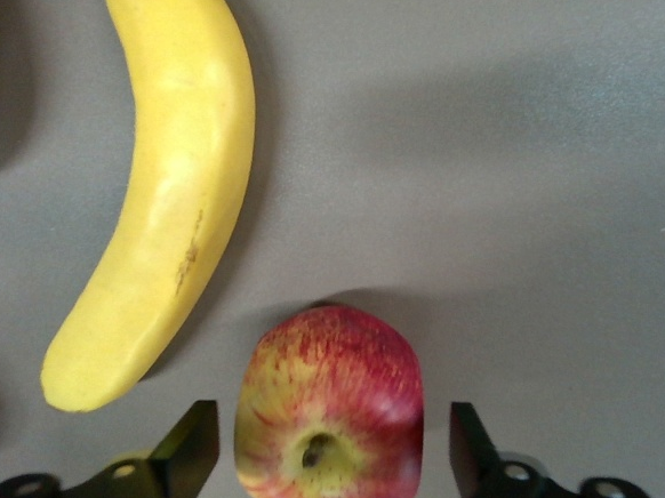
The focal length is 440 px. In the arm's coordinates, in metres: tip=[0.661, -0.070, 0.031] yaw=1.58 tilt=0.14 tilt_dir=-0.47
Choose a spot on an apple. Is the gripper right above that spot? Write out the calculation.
Apple: at (330, 424)
Going straight down, the gripper lands at: (333, 430)
Offset right in the image ≈ 0.003 m
Offset up in the image ≈ 0.022 m
Image right, in the arm's axes = (cos(yaw), sin(yaw)) = (cos(1.58), sin(1.58)) = (-0.009, 1.000)
Image up, in the arm's axes = (-sin(yaw), cos(yaw)) = (-1.000, -0.009)
Move = offset right × image right + offset up × image up = 0.003 × (-0.009, 1.000) + 0.022 × (-1.000, -0.009) = (-0.022, 0.003) m
New position = tip + move = (0.661, -0.070) + (-0.022, 0.003) = (0.639, -0.067) m
Length of the move = √((-0.022)² + 0.003²) = 0.022 m
Lined up (within 0.02 m)? 0.022 ≥ 0.02, so no
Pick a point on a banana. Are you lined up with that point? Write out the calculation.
Banana: at (158, 201)
Going straight down, the gripper lands at: (333, 430)
Offset right in the image ≈ -0.054 m
Offset up in the image ≈ 0.087 m
Image right, in the arm's axes = (cos(yaw), sin(yaw)) = (cos(1.58), sin(1.58)) = (-0.009, 1.000)
Image up, in the arm's axes = (-sin(yaw), cos(yaw)) = (-1.000, -0.009)
Move = offset right × image right + offset up × image up = -0.054 × (-0.009, 1.000) + 0.087 × (-1.000, -0.009) = (-0.087, -0.055) m
New position = tip + move = (0.661, -0.070) + (-0.087, -0.055) = (0.574, -0.125) m
Length of the move = √((-0.087)² + (-0.055)²) = 0.103 m
Lined up (within 0.02 m)? 0.103 ≥ 0.02, so no
